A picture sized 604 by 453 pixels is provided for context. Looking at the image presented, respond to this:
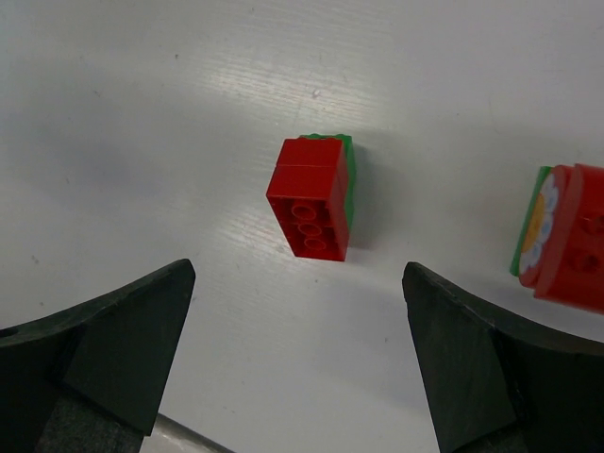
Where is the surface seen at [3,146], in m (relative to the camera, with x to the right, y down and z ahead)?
(-0.268, -0.068, 0.320)

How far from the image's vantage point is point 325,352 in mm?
258

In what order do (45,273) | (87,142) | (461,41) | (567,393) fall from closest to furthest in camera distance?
(567,393) < (461,41) < (87,142) < (45,273)

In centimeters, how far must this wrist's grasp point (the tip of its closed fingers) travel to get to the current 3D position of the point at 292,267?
10.9

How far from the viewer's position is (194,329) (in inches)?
11.29

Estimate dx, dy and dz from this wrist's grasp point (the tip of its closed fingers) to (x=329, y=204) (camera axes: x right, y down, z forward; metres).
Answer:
(0.015, -0.028, 0.026)

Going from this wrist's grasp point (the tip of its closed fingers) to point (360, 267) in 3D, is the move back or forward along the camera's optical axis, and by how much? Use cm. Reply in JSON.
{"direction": "forward", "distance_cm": 9.4}

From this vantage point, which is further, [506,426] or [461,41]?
[461,41]

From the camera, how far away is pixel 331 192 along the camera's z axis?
17.4 cm

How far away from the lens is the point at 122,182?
11.39 inches

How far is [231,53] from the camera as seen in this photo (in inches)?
9.87

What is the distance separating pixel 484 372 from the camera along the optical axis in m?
0.079

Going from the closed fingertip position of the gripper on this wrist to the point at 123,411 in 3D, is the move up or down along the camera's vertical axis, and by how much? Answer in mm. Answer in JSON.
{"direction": "down", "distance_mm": 30}

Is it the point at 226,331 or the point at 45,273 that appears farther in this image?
the point at 45,273

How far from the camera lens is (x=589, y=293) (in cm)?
15.1

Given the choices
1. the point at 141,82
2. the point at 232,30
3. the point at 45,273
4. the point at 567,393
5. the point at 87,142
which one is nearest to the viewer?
the point at 567,393

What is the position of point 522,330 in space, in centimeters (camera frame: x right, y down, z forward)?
(4.6, 2.3, 8.0)

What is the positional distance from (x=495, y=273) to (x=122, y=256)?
0.901ft

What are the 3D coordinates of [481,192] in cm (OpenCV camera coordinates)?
(10.2, -1.9, 21.7)

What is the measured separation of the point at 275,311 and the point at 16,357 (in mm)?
209

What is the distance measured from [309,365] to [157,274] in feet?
0.554

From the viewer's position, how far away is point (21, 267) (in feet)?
1.091

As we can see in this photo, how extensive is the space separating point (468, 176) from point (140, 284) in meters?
0.186

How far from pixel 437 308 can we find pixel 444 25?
0.586 feet

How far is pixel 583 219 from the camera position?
5.81 inches

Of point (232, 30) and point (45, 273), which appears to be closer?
point (232, 30)

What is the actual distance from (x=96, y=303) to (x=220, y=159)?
17.8 cm
